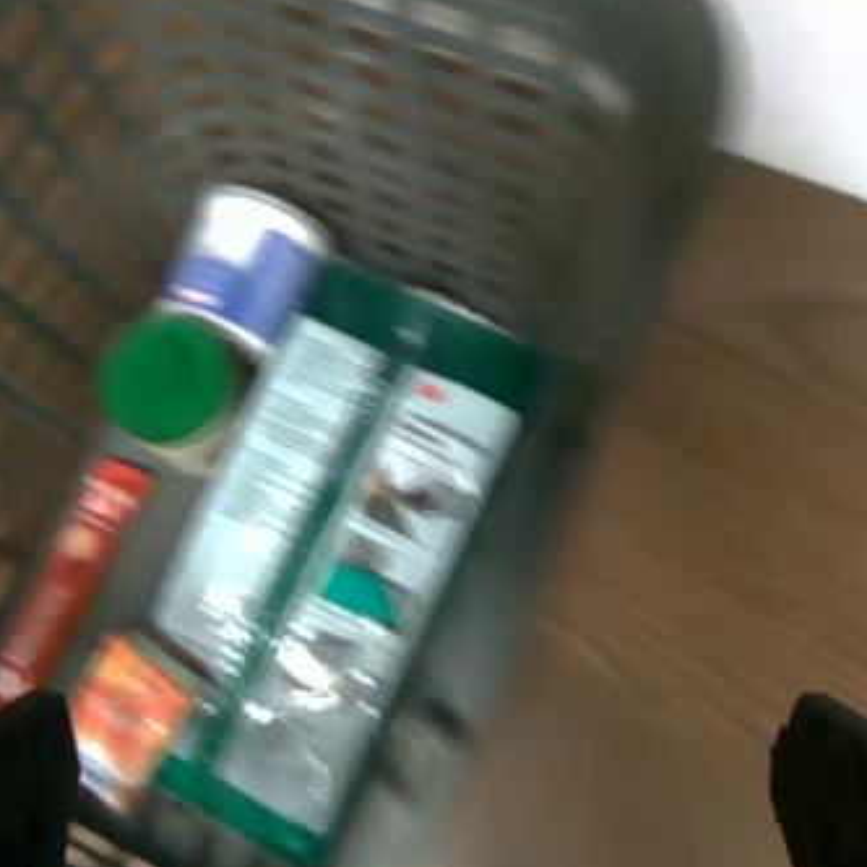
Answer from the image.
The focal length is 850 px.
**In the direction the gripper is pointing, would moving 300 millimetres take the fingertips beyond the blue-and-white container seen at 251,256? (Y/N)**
N

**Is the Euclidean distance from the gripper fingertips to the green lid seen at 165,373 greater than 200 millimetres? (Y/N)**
Y

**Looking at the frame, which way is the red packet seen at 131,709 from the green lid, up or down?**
down

